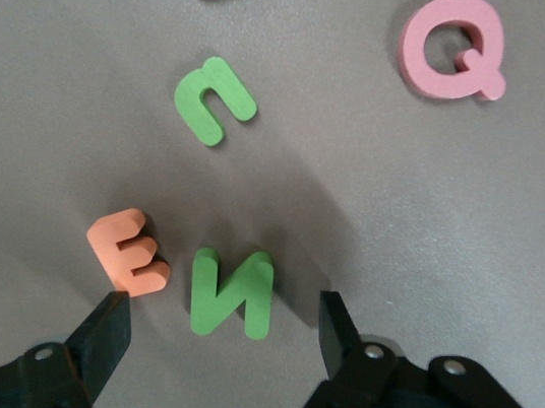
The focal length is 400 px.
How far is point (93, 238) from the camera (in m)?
0.142
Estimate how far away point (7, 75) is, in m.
0.140
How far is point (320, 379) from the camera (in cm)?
15.9
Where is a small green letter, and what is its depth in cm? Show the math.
Location: (249, 285)
Edge pixels: (192, 290), (272, 296)
Size in pixels = √((272 - 192)² + (296 - 290)²) = 80 px
Real size ≈ 2.9 cm
Distance from the camera = focal length × real size / size in pixels = 400 × 2.9 / 80 = 14.5 cm
